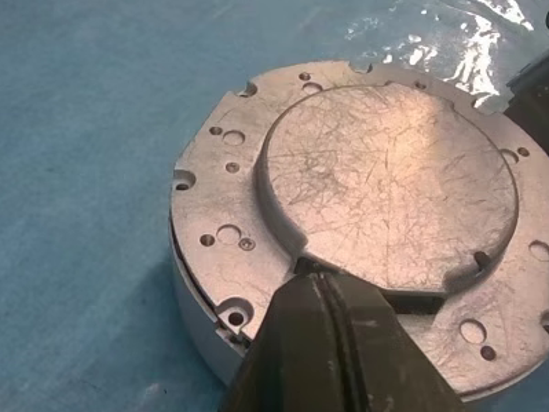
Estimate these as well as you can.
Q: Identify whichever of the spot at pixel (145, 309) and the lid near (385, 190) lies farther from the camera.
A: spot at pixel (145, 309)
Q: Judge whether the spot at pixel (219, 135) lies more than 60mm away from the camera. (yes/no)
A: Yes
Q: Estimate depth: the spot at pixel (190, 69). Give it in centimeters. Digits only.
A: 21.7
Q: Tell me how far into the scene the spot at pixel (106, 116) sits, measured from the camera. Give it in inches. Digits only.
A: 7.5
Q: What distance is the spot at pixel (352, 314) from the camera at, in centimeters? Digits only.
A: 7.7
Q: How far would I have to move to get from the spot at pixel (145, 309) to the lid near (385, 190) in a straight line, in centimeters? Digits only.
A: 6.9
